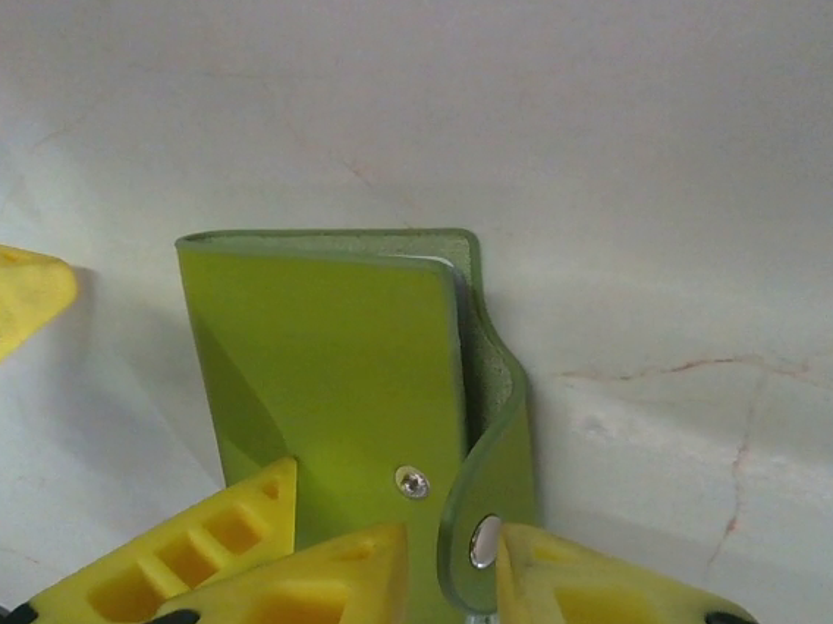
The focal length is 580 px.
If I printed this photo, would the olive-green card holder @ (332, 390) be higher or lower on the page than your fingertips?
Higher.
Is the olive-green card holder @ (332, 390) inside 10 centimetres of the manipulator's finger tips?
Yes.
